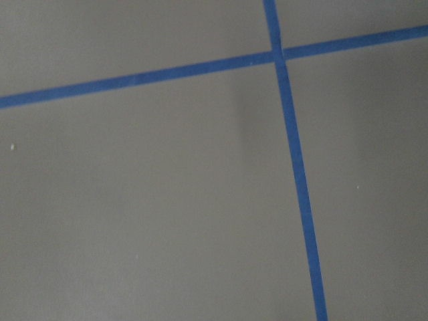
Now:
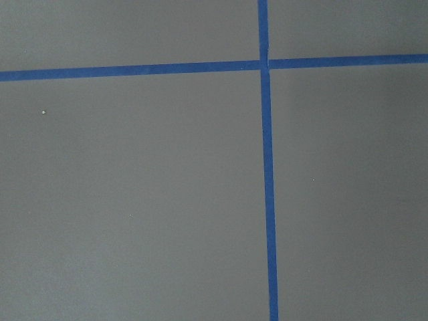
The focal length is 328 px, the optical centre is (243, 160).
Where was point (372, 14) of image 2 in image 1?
out of view
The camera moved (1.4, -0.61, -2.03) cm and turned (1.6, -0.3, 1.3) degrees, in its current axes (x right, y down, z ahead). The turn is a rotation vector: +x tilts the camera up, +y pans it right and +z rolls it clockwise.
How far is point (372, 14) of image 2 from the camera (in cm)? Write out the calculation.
In image 1: out of view, so can't triangulate
Depth ≈ 34.7 cm
